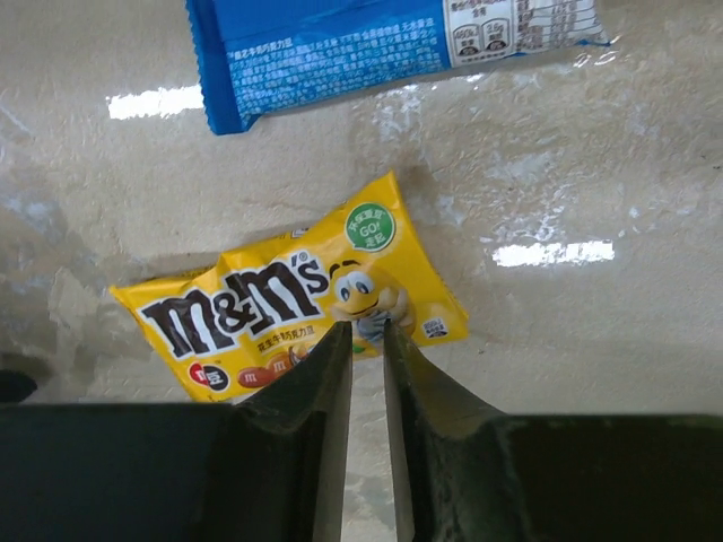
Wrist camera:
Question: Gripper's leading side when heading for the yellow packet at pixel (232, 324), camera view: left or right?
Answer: left

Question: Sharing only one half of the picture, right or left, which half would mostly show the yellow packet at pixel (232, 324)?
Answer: left

